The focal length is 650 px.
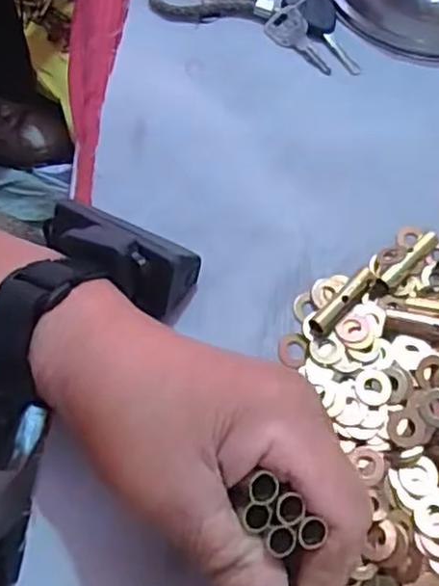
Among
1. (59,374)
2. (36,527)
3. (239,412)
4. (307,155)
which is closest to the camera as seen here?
(239,412)

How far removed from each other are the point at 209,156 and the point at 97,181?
6.0 cm

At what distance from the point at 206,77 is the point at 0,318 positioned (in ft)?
0.621

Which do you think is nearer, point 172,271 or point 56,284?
point 56,284

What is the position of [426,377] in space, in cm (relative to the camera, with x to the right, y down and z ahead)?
(9.7, 3.9, 30.6)

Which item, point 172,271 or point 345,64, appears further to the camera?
point 345,64

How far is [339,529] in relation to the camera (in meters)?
0.221

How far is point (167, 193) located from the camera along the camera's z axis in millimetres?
342

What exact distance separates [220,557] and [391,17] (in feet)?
1.068

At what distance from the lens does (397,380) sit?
12.02 inches

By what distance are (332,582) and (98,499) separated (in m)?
0.111

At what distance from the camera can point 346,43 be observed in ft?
1.285

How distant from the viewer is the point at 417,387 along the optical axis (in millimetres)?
303

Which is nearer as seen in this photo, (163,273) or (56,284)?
(56,284)

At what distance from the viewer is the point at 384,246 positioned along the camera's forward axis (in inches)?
13.35

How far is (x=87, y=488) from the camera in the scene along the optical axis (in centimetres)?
29.7

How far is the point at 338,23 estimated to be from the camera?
0.396 m

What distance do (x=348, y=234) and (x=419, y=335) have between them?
0.065 meters

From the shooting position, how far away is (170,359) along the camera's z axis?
0.240 metres

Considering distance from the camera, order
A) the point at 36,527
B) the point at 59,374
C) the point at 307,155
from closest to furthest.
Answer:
the point at 59,374 → the point at 36,527 → the point at 307,155

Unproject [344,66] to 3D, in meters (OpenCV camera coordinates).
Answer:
(0.078, -0.142, 0.387)

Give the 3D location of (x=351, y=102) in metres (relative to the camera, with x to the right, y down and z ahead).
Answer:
(0.080, -0.115, 0.375)

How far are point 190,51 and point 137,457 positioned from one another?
0.821 ft
